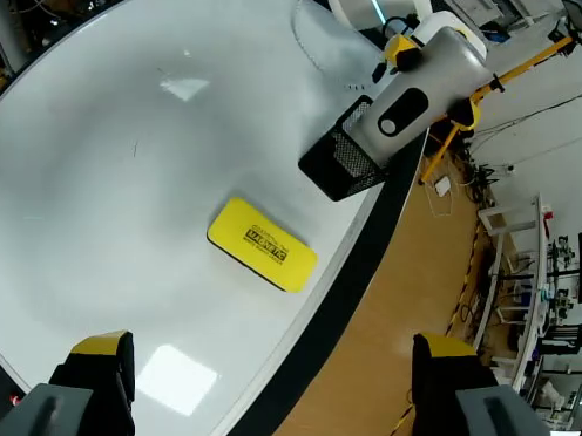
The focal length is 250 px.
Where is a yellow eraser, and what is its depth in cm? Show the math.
Position in the image: (242, 231)
Edges: (218, 214), (307, 279)
Span in the image = √((307 - 218)² + (279 - 214)²) = 110 px
Physical span ≈ 11.1 cm
Depth = focal length × physical span / span in the image = 250 × 11.1 / 110 = 25.2 cm
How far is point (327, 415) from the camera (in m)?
1.048
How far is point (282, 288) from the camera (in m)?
0.243
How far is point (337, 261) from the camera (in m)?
0.293
